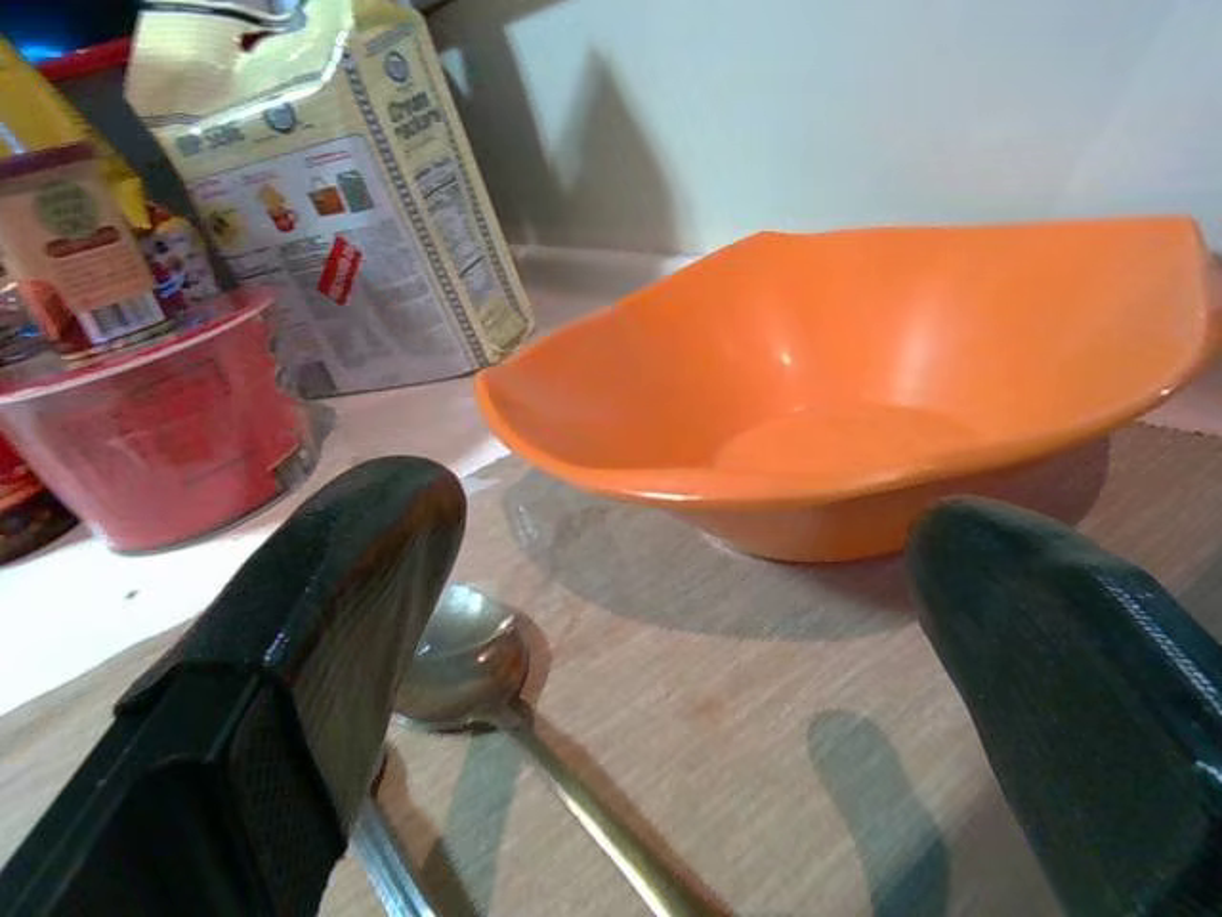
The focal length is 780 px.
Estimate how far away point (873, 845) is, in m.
0.146
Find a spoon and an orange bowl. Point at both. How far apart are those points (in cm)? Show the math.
Spoon: pixel (464, 677), depth ~ 20.7 cm
Orange bowl: pixel (791, 392), depth ~ 29.4 cm
Offset across the image ~ 13.5 cm
Depth offset = 29.4 - 20.7 = 8.7 cm
Total distance = sqrt(offset across the image**2 + depth offset**2) = sqrt(13.5**2 + 8.7**2) = 16.1 cm
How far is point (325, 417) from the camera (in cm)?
45.1
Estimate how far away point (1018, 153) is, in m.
0.270
